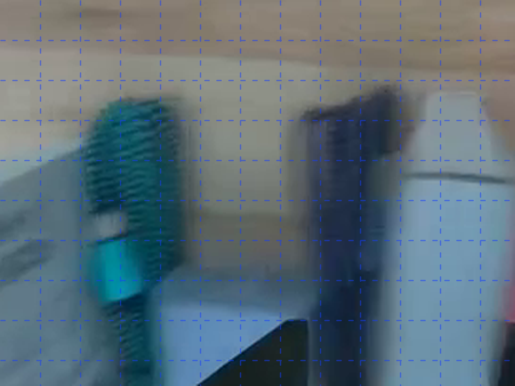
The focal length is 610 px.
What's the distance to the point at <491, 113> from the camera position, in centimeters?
15.5
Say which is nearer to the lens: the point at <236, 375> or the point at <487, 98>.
point at <236, 375>
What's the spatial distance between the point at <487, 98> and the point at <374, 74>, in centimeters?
3.0
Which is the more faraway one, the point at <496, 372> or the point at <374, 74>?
point at <374, 74>
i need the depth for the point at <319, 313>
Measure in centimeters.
16.4
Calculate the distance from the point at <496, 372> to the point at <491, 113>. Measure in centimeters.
8.4
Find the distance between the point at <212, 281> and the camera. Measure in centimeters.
17.3
